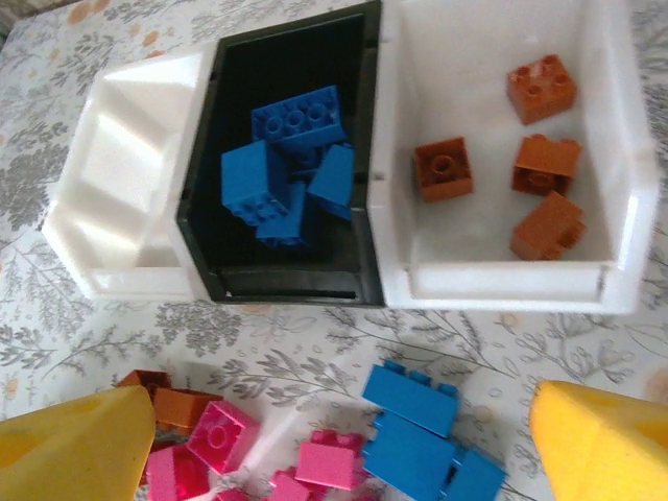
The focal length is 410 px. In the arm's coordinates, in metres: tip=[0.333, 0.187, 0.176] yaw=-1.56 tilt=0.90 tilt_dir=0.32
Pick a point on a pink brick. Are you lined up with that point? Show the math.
Pink brick: at (223, 435)
Going straight down, the gripper lands at: (433, 413)
Error right in the image ≈ -0.131 m
Error up in the image ≈ -0.010 m
Image right, in the arm's axes = (cos(yaw), sin(yaw)) = (cos(-1.56), sin(-1.56)) = (0.011, -1.000)
Image up, in the arm's axes = (-sin(yaw), cos(yaw)) = (1.000, 0.011)
Move = error right * image right + error up * image up = -0.131 * (0.011, -1.000) + (-0.010) * (1.000, 0.011) = (-0.011, 0.131) m
New position = tip + move = (0.333, 0.187) + (-0.011, 0.131) = (0.322, 0.318) m
Length of the move = sqrt((-0.011)^2 + 0.131^2) = 0.131 m
Lined up (within 0.02 m)? 0.131 >= 0.02, so no
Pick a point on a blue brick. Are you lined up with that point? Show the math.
Blue brick: at (409, 396)
Going straight down, the gripper lands at: (433, 413)
Error right in the image ≈ -0.012 m
Error up in the image ≈ 0.009 m
Image right, in the arm's axes = (cos(yaw), sin(yaw)) = (cos(-1.56), sin(-1.56)) = (0.011, -1.000)
Image up, in the arm's axes = (-sin(yaw), cos(yaw)) = (1.000, 0.011)
Move = error right * image right + error up * image up = -0.012 * (0.011, -1.000) + 0.009 * (1.000, 0.011) = (0.009, 0.012) m
New position = tip + move = (0.333, 0.187) + (0.009, 0.012) = (0.342, 0.199) m
Length of the move = sqrt(0.009^2 + 0.012^2) = 0.015 m
Lined up (within 0.02 m)? 0.015 < 0.02, so yes
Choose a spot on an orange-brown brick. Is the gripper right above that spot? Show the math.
Orange-brown brick: at (541, 86)
Going straight down, the gripper lands at: (433, 413)
Error right in the image ≈ 0.087 m
Error up in the image ≈ 0.187 m
Image right, in the arm's axes = (cos(yaw), sin(yaw)) = (cos(-1.56), sin(-1.56)) = (0.011, -1.000)
Image up, in the arm's axes = (-sin(yaw), cos(yaw)) = (1.000, 0.011)
Move = error right * image right + error up * image up = 0.087 * (0.011, -1.000) + 0.187 * (1.000, 0.011) = (0.188, -0.085) m
New position = tip + move = (0.333, 0.187) + (0.188, -0.085) = (0.521, 0.102) m
Length of the move = sqrt(0.188^2 + (-0.085)^2) = 0.206 m
Lined up (within 0.02 m)? 0.206 >= 0.02, so no
